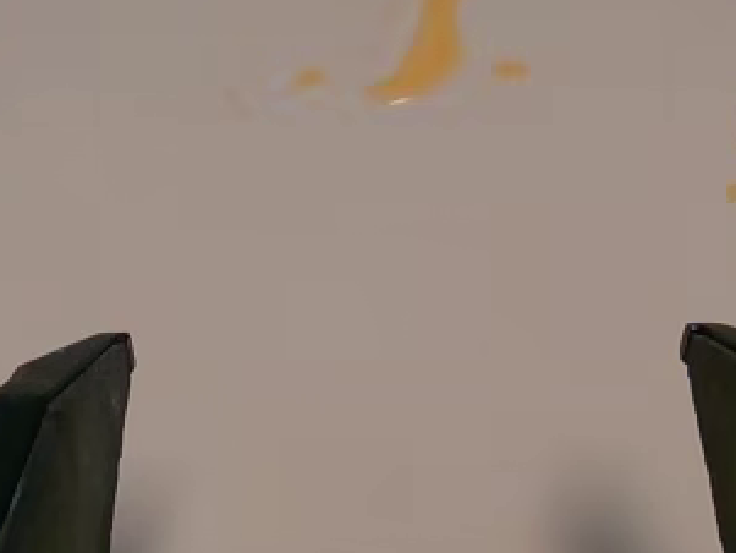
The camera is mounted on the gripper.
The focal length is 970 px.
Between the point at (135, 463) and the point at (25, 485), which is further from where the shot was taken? point at (135, 463)
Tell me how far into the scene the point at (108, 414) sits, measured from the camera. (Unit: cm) 11.1
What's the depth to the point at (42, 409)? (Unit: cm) 9.5
